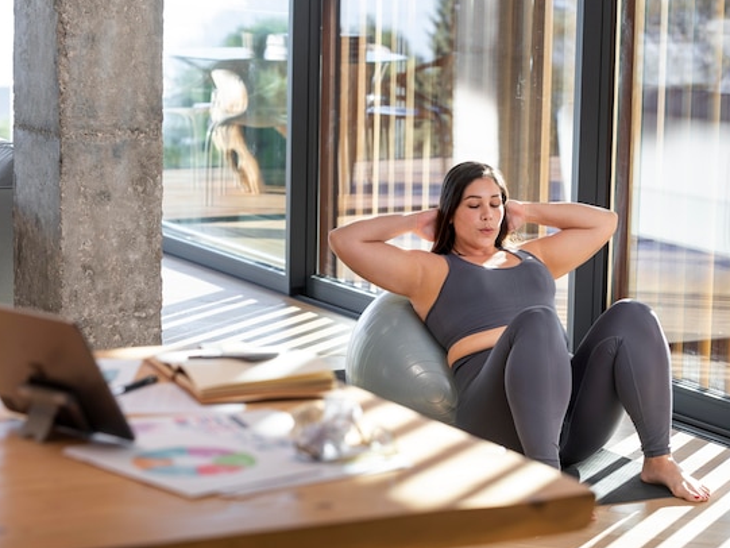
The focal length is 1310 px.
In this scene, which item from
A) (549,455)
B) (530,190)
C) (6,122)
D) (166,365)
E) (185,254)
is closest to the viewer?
(166,365)

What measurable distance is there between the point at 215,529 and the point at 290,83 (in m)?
5.40

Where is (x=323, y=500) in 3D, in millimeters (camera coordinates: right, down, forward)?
(-46, 251, 1452)

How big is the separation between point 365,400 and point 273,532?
0.58 metres

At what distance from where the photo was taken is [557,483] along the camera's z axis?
1553mm

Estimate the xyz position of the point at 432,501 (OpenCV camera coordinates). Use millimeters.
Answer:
(76, 255, 1466)

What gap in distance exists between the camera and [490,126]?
5398 millimetres

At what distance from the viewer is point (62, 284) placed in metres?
3.85

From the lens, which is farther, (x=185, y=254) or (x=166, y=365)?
(x=185, y=254)

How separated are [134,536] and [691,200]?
343 centimetres

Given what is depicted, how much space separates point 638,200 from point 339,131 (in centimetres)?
215

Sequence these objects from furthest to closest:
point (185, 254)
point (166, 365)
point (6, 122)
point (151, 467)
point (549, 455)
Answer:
point (6, 122)
point (185, 254)
point (549, 455)
point (166, 365)
point (151, 467)

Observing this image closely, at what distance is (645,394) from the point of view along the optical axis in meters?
3.41

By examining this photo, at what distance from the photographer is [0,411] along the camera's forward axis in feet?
5.87

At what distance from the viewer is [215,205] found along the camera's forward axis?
7.65m

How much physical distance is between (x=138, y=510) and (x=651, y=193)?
11.5 feet

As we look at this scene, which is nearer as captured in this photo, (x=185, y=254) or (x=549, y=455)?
(x=549, y=455)

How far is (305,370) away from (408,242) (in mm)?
4075

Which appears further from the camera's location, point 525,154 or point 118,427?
point 525,154

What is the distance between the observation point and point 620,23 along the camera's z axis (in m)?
4.66

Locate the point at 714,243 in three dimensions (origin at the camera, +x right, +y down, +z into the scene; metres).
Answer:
(1.16, -0.10, 4.37)

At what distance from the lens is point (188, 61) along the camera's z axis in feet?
25.8

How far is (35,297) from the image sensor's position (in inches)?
159
